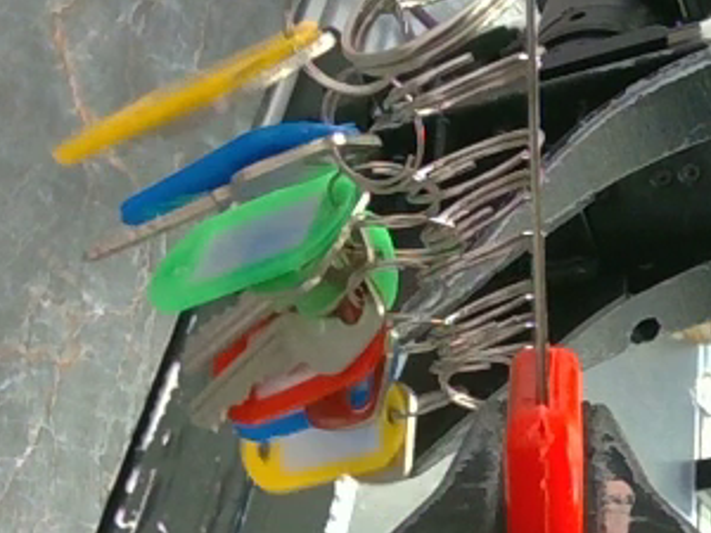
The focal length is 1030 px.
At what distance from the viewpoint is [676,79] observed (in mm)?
238

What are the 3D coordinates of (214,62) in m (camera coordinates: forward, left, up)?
(0.582, 0.073, 0.110)

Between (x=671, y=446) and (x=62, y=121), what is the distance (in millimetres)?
562

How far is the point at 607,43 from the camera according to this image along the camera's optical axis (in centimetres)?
26.6

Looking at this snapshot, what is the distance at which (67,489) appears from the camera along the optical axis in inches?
17.79

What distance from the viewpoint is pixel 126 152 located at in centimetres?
52.2

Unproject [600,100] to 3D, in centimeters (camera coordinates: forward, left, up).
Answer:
(25.3, -6.2, 4.2)

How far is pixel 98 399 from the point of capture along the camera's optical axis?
47.5 centimetres

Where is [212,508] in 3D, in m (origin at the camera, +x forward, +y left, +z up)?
(0.498, 0.064, -0.113)

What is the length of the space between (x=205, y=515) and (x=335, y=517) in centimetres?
8.2

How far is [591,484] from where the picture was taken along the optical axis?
0.103 meters

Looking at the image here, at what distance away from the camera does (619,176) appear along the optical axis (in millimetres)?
245

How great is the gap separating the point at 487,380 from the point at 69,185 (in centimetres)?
30.1

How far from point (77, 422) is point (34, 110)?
0.463 ft

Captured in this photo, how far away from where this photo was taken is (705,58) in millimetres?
238

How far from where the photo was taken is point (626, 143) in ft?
0.795

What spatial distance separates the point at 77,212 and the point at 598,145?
30.9 centimetres
